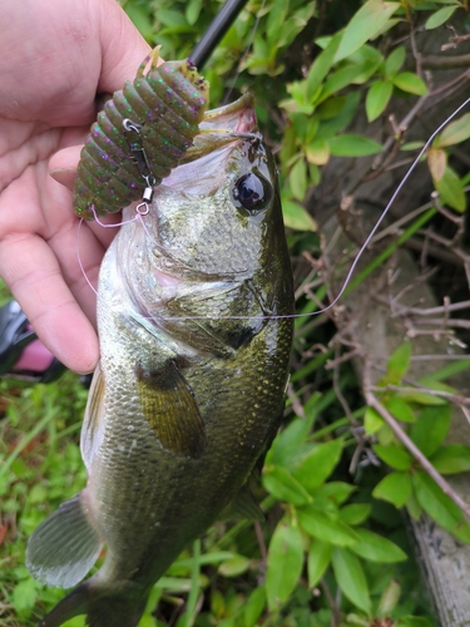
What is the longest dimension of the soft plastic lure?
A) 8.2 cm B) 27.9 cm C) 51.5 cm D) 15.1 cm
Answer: A)
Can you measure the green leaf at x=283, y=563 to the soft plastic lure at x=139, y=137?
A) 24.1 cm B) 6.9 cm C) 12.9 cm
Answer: A)
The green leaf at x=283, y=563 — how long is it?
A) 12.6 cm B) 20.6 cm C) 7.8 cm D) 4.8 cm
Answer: D)
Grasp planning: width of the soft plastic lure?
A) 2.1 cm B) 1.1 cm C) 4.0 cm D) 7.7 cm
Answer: C)
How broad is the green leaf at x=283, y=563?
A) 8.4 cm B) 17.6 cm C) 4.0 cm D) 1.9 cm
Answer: D)
